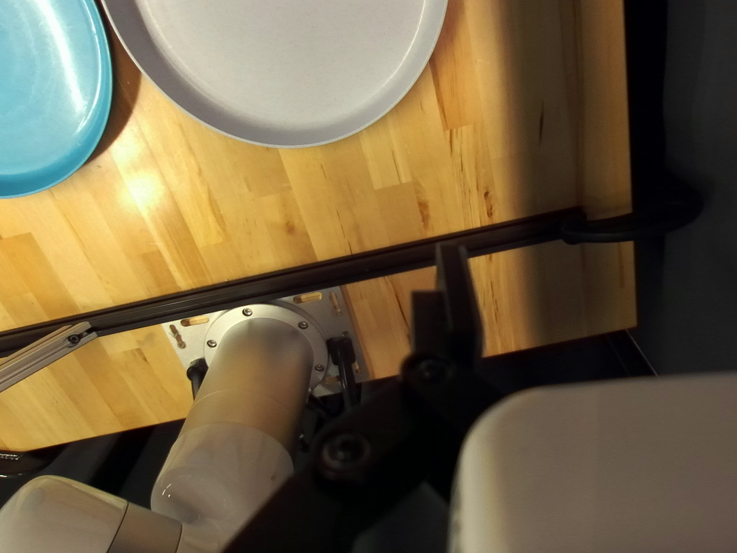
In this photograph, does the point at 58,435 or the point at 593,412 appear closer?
the point at 593,412

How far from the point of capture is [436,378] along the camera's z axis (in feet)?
0.33

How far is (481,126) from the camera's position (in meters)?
0.46

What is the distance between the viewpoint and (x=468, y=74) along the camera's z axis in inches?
17.17

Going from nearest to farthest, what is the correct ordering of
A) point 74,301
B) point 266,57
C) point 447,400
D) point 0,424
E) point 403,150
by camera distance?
1. point 447,400
2. point 266,57
3. point 403,150
4. point 74,301
5. point 0,424

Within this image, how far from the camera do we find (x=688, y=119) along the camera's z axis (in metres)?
0.51

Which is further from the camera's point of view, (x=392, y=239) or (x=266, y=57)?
(x=392, y=239)

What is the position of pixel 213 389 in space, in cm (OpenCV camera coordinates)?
(-12.7, 9.3, 45.4)

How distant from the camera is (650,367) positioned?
734 millimetres

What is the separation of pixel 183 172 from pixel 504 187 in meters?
0.28

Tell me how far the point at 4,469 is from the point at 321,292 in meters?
0.46

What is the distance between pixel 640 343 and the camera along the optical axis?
73.9cm

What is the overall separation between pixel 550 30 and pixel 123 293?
0.46 m

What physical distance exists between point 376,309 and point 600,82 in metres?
0.29

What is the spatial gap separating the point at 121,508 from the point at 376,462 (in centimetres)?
28.5

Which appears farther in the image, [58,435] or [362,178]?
[58,435]

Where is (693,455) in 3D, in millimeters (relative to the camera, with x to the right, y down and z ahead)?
(40, 22, 65)

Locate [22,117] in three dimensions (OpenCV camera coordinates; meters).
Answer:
(-0.285, -0.131, 0.462)

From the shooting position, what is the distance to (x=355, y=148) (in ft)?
1.54

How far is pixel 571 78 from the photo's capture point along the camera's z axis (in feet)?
1.43

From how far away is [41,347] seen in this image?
51.7 centimetres

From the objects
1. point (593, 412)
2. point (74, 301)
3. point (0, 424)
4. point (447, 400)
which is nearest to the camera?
point (593, 412)

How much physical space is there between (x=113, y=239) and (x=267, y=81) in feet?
0.70
